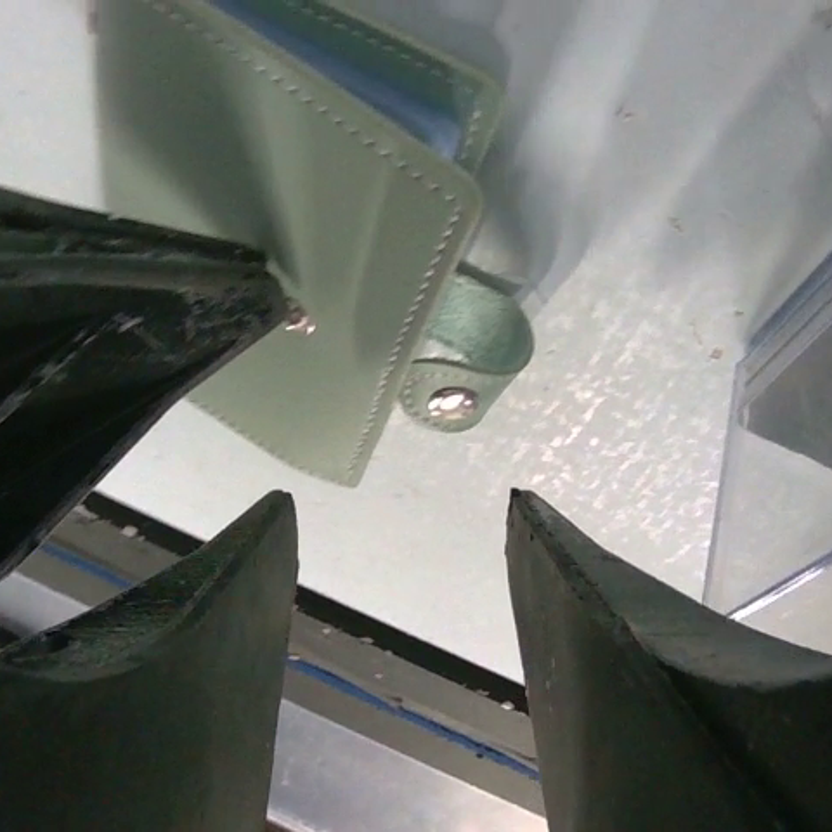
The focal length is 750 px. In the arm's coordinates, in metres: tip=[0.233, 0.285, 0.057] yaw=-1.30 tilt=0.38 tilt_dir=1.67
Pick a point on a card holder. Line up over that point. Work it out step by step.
Card holder: at (297, 134)
Spot straight below the gripper: (463, 375)
Gap right in the image ~ -0.026 m
Gap up in the image ~ 0.063 m
Image right, in the arm's axes = (cos(yaw), sin(yaw)) = (cos(-1.30), sin(-1.30)) = (0.267, -0.964)
Image up, in the arm's axes = (-sin(yaw), cos(yaw)) = (0.964, 0.267)
Move = gap right * image right + gap up * image up = -0.026 * (0.267, -0.964) + 0.063 * (0.964, 0.267) = (0.054, 0.042) m
Goal = tip + move = (0.233, 0.285) + (0.054, 0.042) = (0.287, 0.327) m
Distance to move = sqrt(0.054**2 + 0.042**2) = 0.068 m
Lined up to begin with (within 0.02 m)? 0.068 >= 0.02, so no
